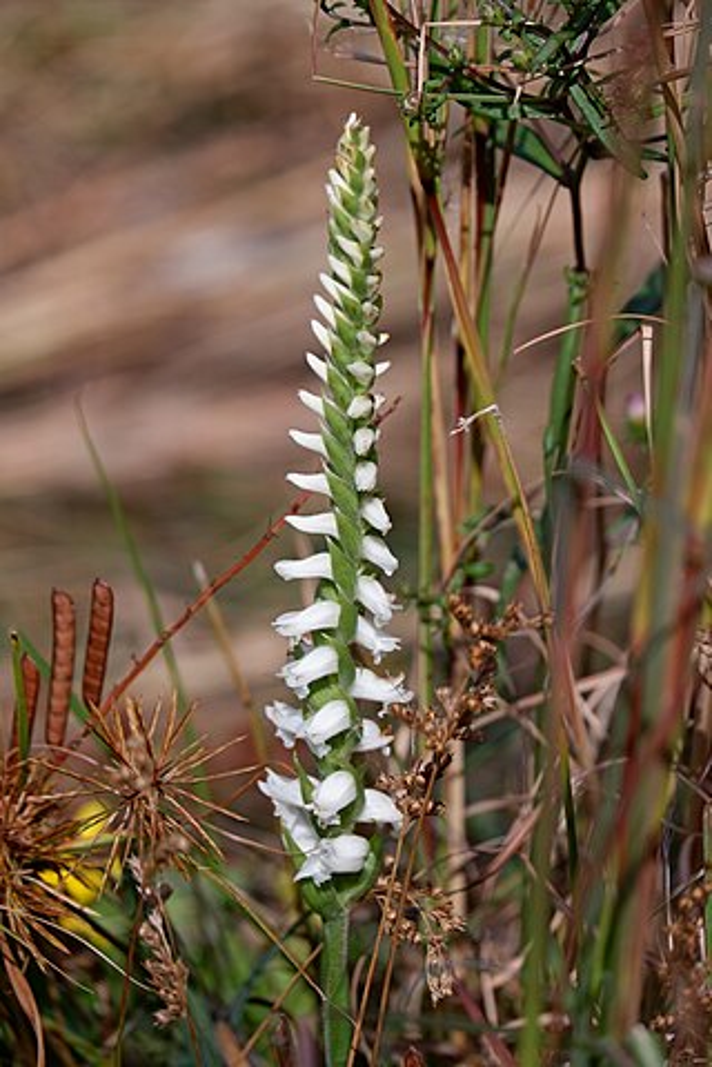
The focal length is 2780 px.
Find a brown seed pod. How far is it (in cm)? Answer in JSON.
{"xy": [61, 667], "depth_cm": 48.5}
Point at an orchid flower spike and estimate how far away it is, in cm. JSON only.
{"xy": [343, 556], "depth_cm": 41.2}
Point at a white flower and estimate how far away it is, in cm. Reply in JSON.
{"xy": [334, 859], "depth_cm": 41.3}
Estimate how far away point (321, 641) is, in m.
0.416
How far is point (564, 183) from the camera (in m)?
0.502
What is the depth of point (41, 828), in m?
0.478
